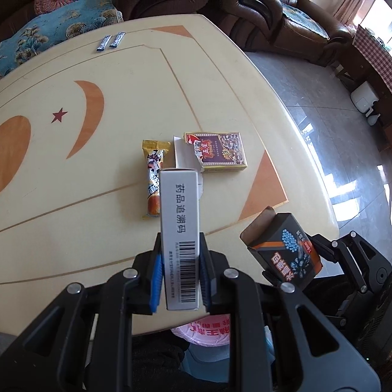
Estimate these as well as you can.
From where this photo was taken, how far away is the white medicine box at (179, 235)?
9.5 centimetres.
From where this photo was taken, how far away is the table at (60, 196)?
23.4 centimetres.
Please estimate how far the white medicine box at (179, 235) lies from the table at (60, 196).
24.6 centimetres.
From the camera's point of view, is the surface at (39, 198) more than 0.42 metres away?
No.
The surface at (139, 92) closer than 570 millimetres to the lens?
Yes.
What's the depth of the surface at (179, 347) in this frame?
41.6 centimetres.
